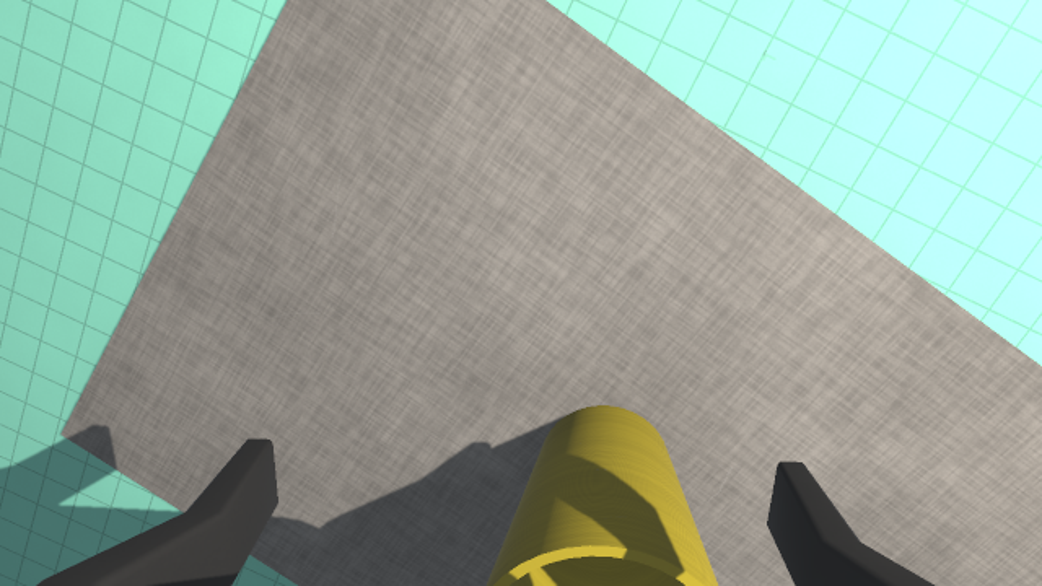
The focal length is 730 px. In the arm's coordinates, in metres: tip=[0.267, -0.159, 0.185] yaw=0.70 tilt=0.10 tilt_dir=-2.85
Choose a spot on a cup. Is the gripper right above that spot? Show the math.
Cup: at (603, 510)
Going straight down, the gripper lands at: (556, 316)
Error right in the picture ≈ 0.019 m
Error up in the picture ≈ -0.026 m
Picture right, in the arm's axes = (cos(yaw), sin(yaw)) = (cos(0.70), sin(0.70)) = (0.765, 0.644)
Picture up, in the arm's axes = (-sin(yaw), cos(yaw)) = (-0.644, 0.765)
Move = error right * picture right + error up * picture up = 0.019 * (0.765, 0.644) + (-0.026) * (-0.644, 0.765) = (0.031, -0.008) m
Target = tip + move = (0.267, -0.159) + (0.031, -0.008) = (0.298, -0.167) m
Distance to move = sqrt(0.031^2 + (-0.008)^2) = 0.032 m
Lined up (within 0.02 m)? 0.032 >= 0.02, so no
